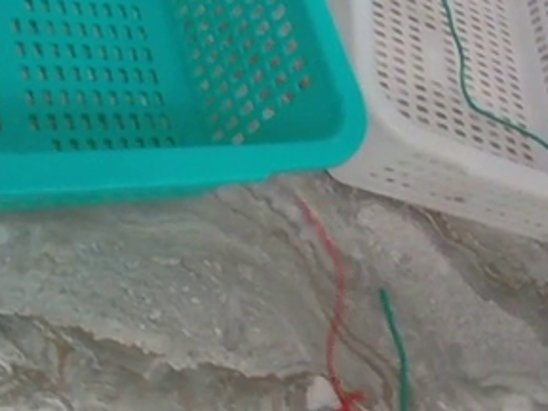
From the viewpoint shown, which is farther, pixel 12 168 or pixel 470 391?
pixel 470 391

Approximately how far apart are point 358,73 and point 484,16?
11.69 inches

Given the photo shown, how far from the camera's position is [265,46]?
0.383 meters

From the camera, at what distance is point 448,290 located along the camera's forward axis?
460mm

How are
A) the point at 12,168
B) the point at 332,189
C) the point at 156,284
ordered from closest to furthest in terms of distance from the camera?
the point at 12,168, the point at 156,284, the point at 332,189

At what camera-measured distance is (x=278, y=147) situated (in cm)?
31.0

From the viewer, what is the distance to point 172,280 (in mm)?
380

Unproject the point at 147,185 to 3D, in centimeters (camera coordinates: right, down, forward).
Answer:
(-4.6, -0.8, 27.5)

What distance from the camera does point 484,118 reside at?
21.35 inches

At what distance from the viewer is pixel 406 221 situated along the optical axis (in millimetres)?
470

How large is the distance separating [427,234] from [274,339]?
0.137m

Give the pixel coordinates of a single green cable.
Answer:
[461,50]

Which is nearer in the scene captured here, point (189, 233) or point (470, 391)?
point (189, 233)

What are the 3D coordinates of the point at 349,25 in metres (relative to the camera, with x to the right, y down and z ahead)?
(0.038, -0.092, 0.377)

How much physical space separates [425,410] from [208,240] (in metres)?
0.151

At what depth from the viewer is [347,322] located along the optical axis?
41.6 cm

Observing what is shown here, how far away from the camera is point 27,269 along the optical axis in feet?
1.147

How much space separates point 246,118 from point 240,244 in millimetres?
69
